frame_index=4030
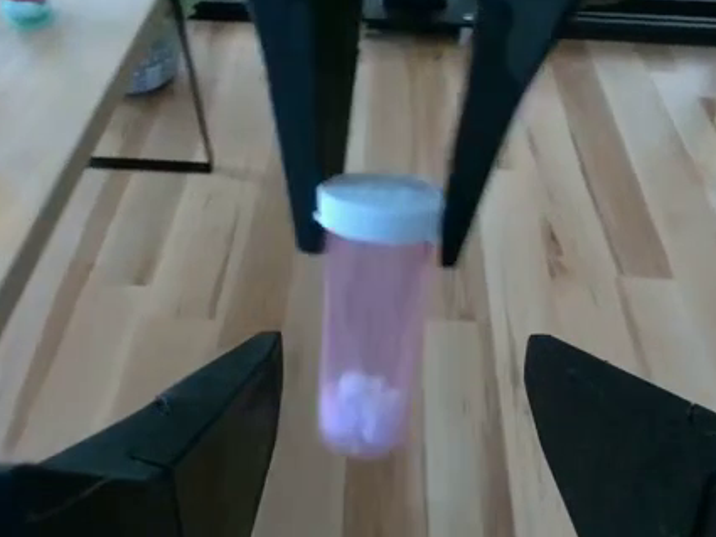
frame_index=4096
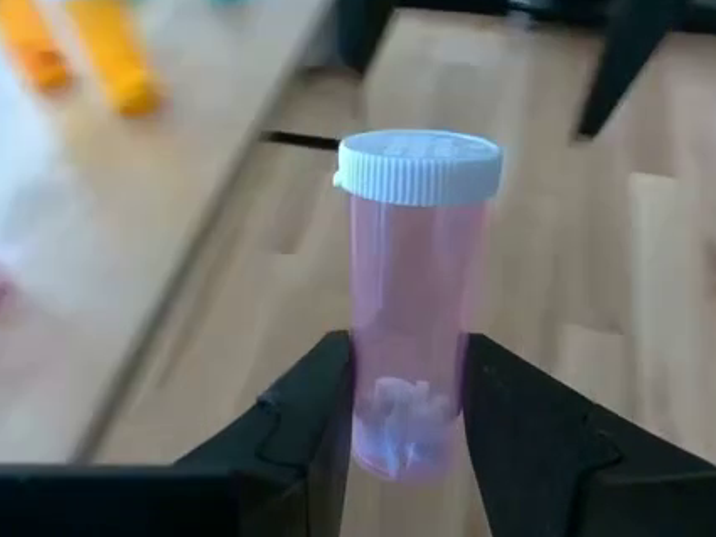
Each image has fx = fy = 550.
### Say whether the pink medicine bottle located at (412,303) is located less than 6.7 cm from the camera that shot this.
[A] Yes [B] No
B

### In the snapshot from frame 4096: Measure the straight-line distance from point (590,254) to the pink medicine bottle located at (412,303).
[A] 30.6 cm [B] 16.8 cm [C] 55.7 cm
A

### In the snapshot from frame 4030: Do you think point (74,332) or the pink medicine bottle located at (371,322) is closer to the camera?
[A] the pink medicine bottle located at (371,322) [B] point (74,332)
A

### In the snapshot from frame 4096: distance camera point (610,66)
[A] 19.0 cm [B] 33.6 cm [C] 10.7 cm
C

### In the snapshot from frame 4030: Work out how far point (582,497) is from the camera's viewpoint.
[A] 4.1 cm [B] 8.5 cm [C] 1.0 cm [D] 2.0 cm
B

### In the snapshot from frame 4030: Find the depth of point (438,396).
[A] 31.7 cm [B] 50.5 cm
A

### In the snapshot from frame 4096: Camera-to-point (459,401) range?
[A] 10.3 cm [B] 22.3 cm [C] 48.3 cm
A

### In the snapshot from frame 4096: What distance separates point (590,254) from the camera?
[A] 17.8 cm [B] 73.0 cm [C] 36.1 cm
C

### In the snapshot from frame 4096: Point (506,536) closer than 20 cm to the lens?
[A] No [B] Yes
B

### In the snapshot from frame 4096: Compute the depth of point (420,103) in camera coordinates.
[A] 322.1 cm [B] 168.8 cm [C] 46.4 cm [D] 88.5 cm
C

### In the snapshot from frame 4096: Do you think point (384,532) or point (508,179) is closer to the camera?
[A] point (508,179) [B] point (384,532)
B

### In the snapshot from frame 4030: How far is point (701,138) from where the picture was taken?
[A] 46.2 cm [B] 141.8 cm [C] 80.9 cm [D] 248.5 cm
A

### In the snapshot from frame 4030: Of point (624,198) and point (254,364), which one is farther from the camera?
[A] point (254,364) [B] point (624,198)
B

